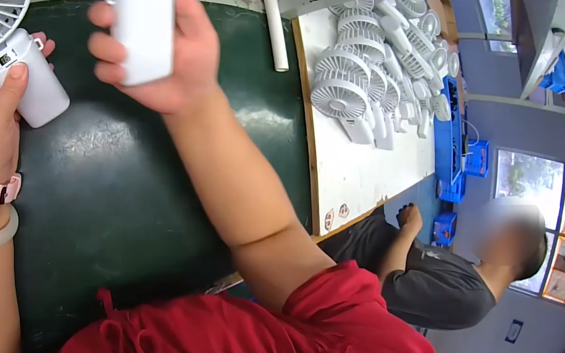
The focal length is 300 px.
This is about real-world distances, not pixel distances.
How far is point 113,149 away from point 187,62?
0.435 feet

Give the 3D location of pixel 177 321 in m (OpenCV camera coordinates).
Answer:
(-0.080, 0.112, 0.202)

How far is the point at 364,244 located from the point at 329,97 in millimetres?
560

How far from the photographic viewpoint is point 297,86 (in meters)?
0.475

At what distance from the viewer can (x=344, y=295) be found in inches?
9.54

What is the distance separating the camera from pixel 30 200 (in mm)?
212

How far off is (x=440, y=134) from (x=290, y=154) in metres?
0.787

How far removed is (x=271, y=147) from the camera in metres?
0.447

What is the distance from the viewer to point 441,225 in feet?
11.083

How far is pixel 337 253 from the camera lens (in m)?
0.841

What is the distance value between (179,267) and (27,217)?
0.201 meters

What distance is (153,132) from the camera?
12.36 inches

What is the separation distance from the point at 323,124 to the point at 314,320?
336 mm

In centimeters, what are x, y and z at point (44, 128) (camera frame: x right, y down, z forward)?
(-22.9, -6.0, 22.7)

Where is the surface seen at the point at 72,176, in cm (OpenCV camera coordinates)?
(-20.5, -0.8, 24.5)

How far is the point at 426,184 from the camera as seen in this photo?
121.77 inches

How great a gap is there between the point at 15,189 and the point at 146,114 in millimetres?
163

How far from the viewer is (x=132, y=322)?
0.194 meters
